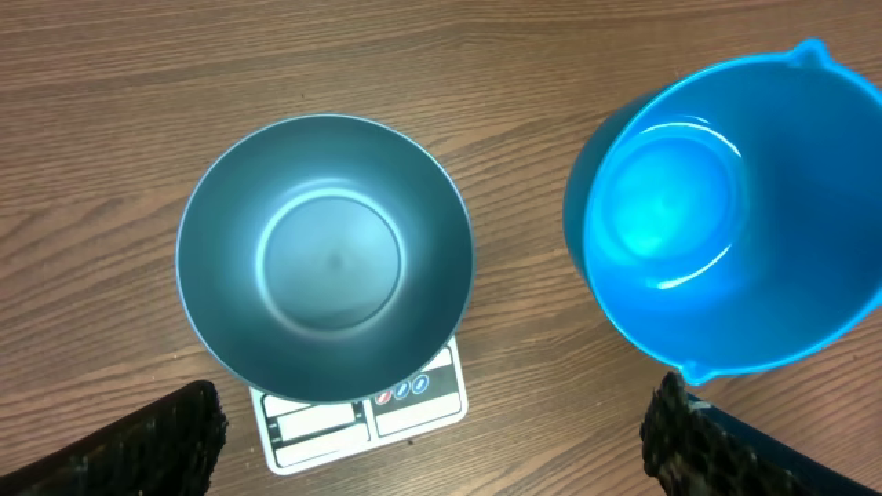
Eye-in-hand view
Where is the scoop left-right relative to the gripper fingers, and how far in meters? Leave out the unit. Use signs: + is right.
+0.105
Sideways distance, fingertips to the bowl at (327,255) in meters? Leave out the unit. Positive means right.
-0.081
How much more forward travel do the fingers need to be level with the bowl in meters? Leave out the unit.
0.212
How much up or down, in gripper terms, separates the jaws' aim from the scoop in meters? Leave out the unit. Count up as positive.
+0.013
